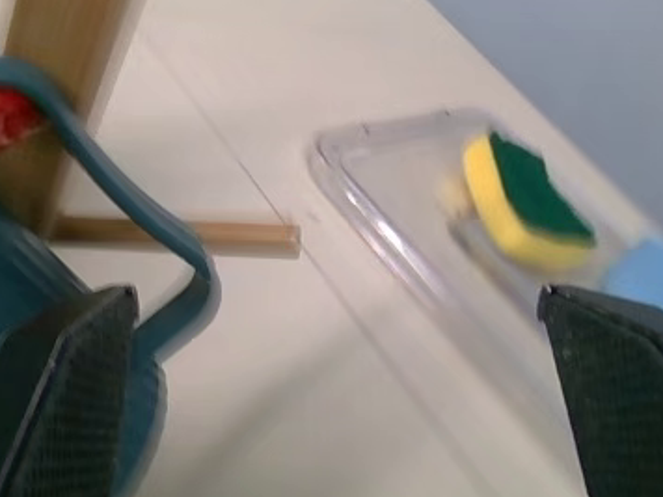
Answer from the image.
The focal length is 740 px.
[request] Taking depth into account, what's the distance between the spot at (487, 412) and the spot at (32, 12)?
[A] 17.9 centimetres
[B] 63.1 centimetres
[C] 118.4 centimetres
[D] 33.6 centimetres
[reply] [D] 33.6 centimetres
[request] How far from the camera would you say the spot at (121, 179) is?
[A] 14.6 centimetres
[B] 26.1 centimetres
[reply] [A] 14.6 centimetres
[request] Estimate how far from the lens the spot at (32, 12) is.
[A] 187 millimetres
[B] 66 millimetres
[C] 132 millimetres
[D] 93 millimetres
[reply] [C] 132 millimetres
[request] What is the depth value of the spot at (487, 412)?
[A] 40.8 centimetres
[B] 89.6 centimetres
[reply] [A] 40.8 centimetres
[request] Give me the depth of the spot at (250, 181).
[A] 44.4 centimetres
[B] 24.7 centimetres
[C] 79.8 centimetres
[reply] [A] 44.4 centimetres
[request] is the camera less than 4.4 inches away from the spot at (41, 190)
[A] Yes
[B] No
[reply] [B] No
